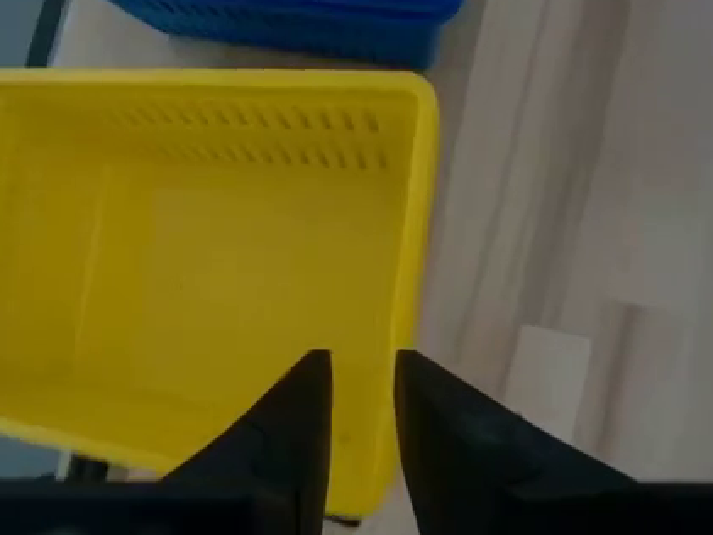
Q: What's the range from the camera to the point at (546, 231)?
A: 34.3cm
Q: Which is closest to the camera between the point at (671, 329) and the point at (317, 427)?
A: The point at (317, 427)
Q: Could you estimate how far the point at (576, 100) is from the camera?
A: 35.0cm
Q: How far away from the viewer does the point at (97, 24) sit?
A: 41.8cm
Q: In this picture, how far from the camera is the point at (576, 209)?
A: 34.2cm
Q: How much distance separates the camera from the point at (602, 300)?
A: 33.2cm
